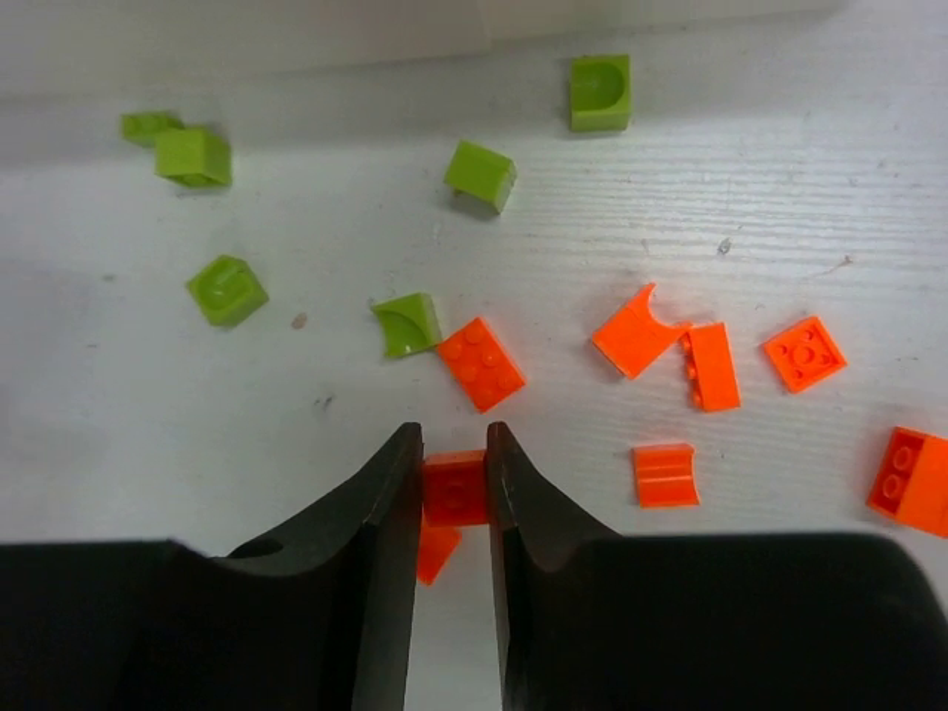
With x increasing toward the image's left edge, which of the small orange lego @ (805, 356) or the orange brick @ (471, 354) has the smaller x? the small orange lego
If this photo were mirrored by mistake, on which side of the orange curved lego @ (633, 339) would the small orange lego @ (805, 356) appear, left or right? left
From the camera's perspective, is 'to the right of the orange curved lego @ (633, 339)' a wrong description of where the lime green brick @ (225, 289) is? yes
Starting at the orange brick @ (471, 354) in the picture, which horizontal direction leads away from the lime green brick @ (225, 289), left or right? right
